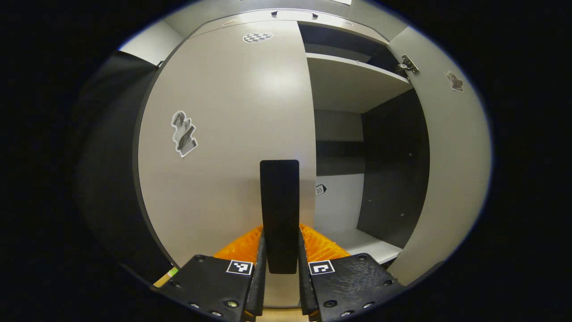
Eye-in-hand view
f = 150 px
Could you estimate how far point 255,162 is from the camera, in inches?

About 5.6 inches from the camera.

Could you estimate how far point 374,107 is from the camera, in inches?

About 12.7 inches from the camera.

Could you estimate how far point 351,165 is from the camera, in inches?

About 16.0 inches from the camera.

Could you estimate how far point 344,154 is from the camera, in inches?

About 15.9 inches from the camera.

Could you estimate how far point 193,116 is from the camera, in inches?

About 5.3 inches from the camera.

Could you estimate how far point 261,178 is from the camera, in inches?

About 4.4 inches from the camera.

